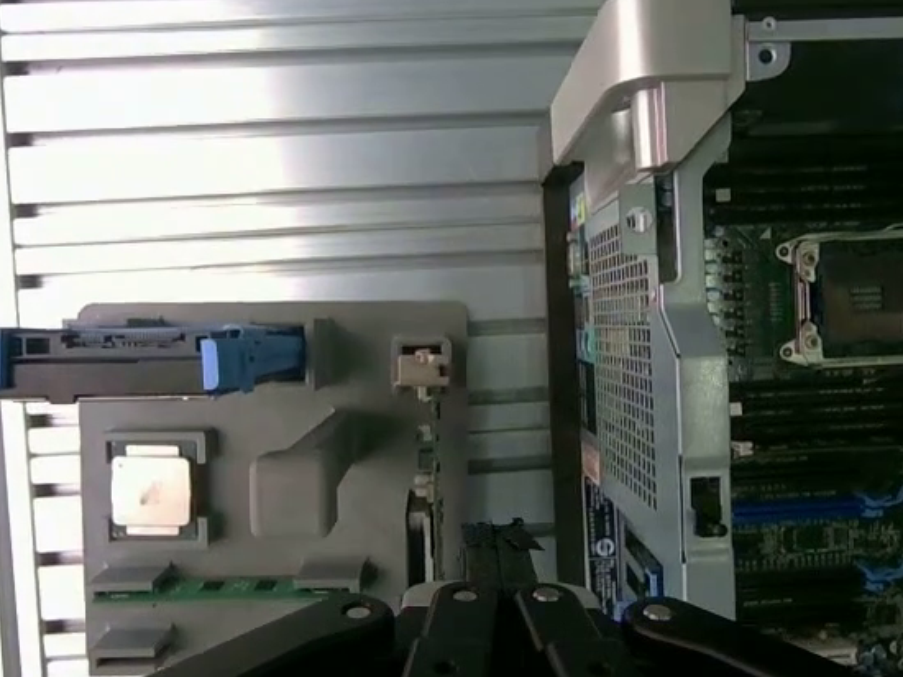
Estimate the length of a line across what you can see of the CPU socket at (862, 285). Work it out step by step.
Actual size: about 7.5 cm
Edges: (861, 232), (865, 365)
Size in pixels = sqrt((865 - 861)^2 + (365 - 232)^2) = 133 px
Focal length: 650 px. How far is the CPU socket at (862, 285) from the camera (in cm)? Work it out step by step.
Distance from the camera = focal length * actual size / size in pixels = 650 * 7.5 / 133 = 36.7 cm
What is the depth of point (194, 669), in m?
0.083
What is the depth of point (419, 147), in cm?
37.2
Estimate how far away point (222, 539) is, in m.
0.368
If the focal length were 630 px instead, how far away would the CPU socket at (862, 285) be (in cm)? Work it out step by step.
Distance from the camera = focal length * actual size / size in pixels = 630 * 7.5 / 133 = 35.5 cm
